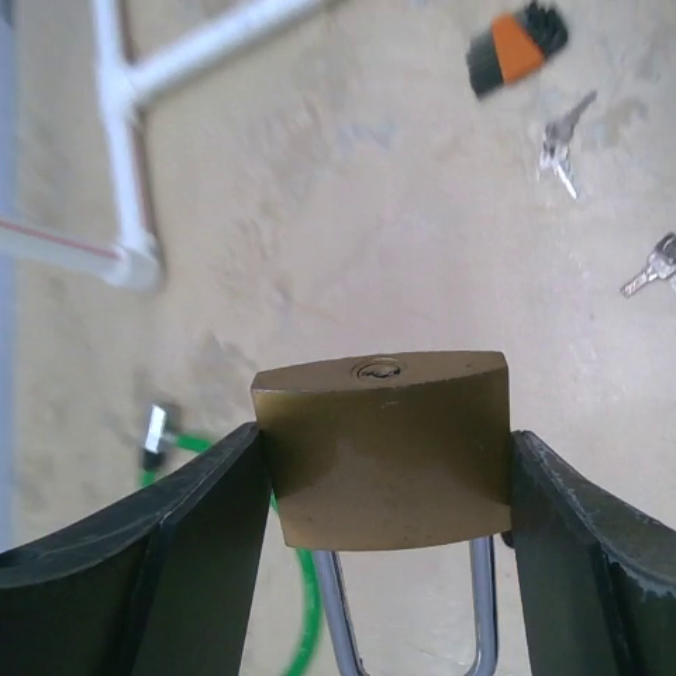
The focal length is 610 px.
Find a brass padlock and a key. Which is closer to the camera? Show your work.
Brass padlock: pixel (382, 426), depth ~ 12.7 cm
Key: pixel (673, 257), depth ~ 38.9 cm
Comparison: 12.7 < 38.9
Answer: brass padlock
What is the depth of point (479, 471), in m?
0.133
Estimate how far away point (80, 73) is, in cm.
64.4
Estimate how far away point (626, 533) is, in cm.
8.5
